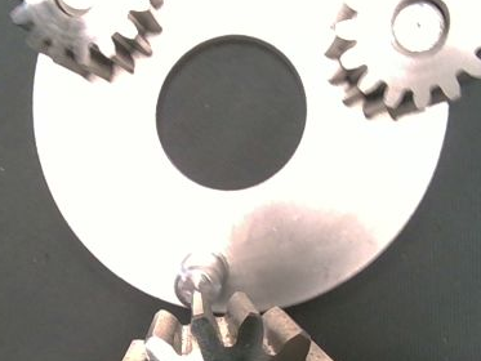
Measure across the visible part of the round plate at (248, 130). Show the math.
True size ≈ 13.3 cm
Endpoints: (35, 130), (444, 130)
Size in pixels = 444 − 35 = 409 px
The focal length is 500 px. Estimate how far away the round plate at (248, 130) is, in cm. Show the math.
Distance = focal length × true size ÷ size in pixels = 500 × 13.3 ÷ 409 = 16.3 cm
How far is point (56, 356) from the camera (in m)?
0.197
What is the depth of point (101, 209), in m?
0.174
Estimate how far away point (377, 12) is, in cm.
12.5
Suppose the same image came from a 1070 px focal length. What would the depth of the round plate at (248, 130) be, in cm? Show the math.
Distance = focal length × true size ÷ size in pixels = 1070 × 13.3 ÷ 409 = 34.8 cm
